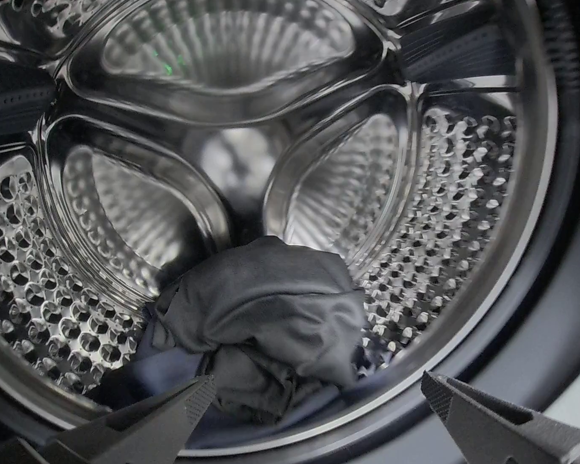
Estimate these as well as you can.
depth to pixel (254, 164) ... 9.7 in
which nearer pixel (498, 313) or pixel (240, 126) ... Pixel (498, 313)
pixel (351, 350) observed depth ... 5.6 in
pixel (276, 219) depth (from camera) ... 10.6 in
